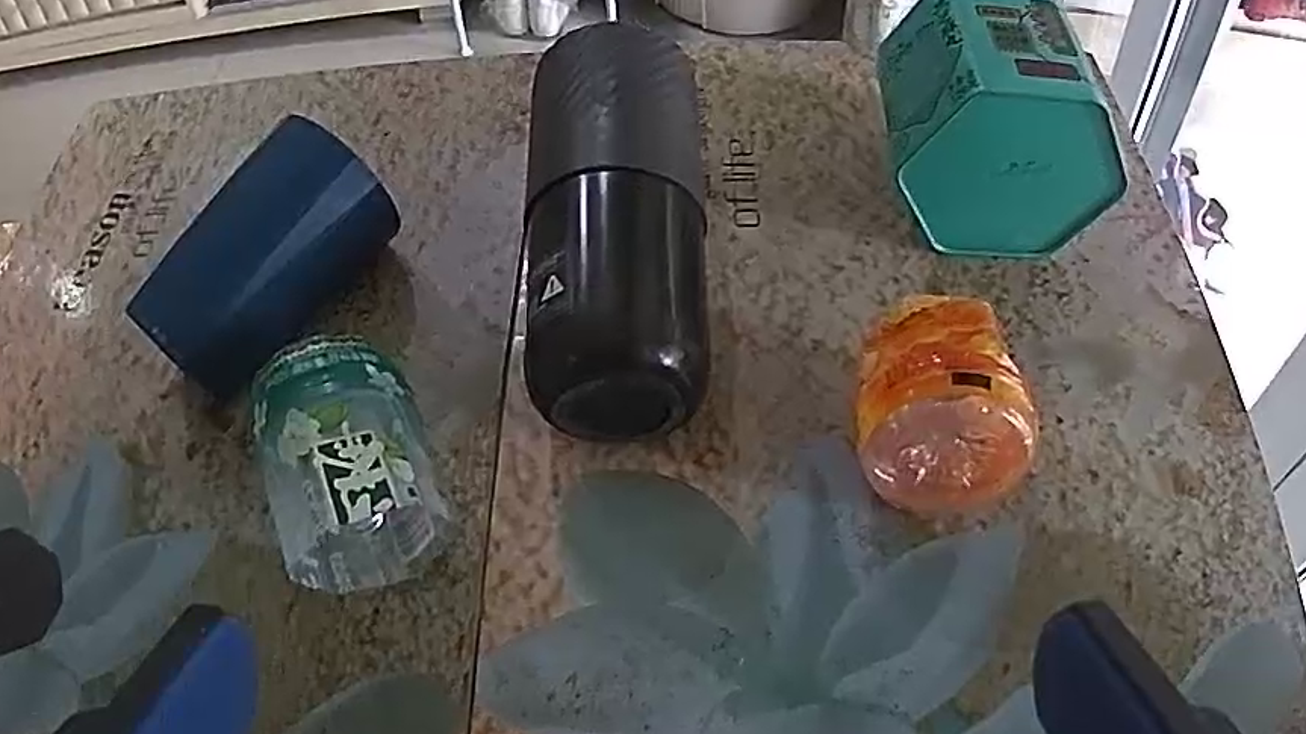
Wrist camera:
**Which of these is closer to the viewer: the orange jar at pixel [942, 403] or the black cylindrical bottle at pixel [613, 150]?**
the orange jar

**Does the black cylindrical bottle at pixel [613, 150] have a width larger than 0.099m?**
no

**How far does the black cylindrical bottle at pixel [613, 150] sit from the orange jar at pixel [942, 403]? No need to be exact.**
16cm

